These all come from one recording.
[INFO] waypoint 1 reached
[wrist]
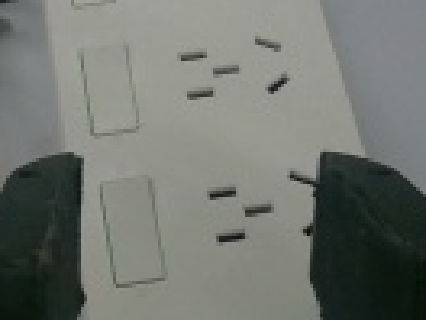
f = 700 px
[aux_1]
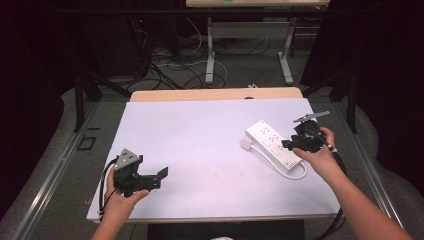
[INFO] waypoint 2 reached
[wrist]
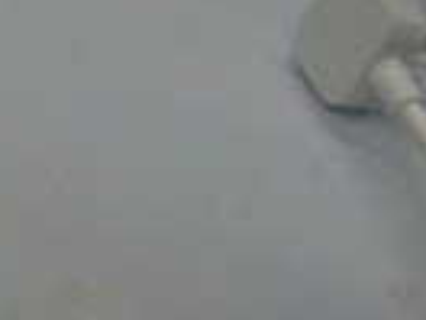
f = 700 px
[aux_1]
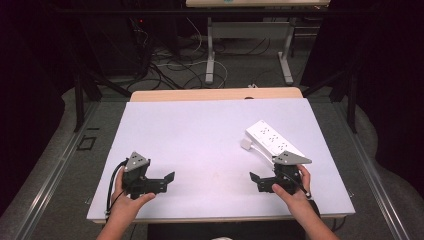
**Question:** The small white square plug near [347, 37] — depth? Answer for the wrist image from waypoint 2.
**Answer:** 8.7 inches

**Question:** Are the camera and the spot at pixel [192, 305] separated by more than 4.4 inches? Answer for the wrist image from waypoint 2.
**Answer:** yes

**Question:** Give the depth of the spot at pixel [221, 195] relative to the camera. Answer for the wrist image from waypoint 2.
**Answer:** 8.2 inches

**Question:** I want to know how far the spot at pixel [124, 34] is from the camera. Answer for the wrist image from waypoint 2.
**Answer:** 10.1 inches

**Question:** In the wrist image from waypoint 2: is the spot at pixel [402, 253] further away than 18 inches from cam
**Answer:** no

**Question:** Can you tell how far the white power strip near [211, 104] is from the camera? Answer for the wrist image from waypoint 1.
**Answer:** 8.2 inches

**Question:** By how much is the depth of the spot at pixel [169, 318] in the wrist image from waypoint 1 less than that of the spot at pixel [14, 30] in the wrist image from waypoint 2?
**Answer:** 2.9 inches

